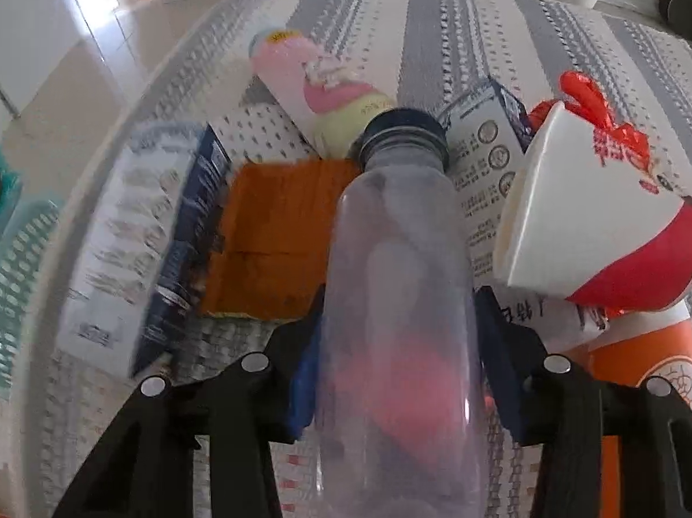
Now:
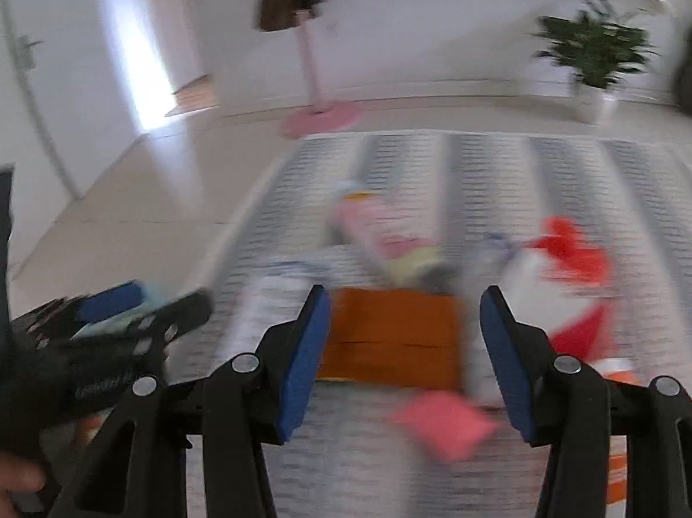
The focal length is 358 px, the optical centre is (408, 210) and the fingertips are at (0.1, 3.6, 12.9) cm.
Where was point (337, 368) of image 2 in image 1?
[233, 297]
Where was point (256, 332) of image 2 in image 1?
[112, 234]
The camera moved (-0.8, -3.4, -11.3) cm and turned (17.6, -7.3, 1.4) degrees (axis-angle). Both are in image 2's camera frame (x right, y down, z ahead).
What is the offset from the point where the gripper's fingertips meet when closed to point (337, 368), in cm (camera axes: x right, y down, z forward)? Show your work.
In image 1: (233, 297)
Lens distortion: too large to triangulate
Depth by eye ~ 25.2 cm
Right of the camera ~ -5.4 cm
Down from the camera ~ 12.1 cm
Offset = (right, down, depth) - fingertips = (-5.4, 12.1, 25.2) - (0.1, 3.6, 12.9) = (-5.5, 8.5, 12.3) cm
Would closing now pinch that exact spot? no
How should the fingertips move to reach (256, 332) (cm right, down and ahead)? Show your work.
In image 1: (112, 234)
Lens distortion: too large to triangulate
Depth by eye ~ 23.9 cm
Right of the camera ~ -11.4 cm
Down from the camera ~ 9.1 cm
Offset = (right, down, depth) - fingertips = (-11.4, 9.1, 23.9) - (0.1, 3.6, 12.9) = (-11.5, 5.5, 11.0) cm
Would closing now pinch that exact spot? no
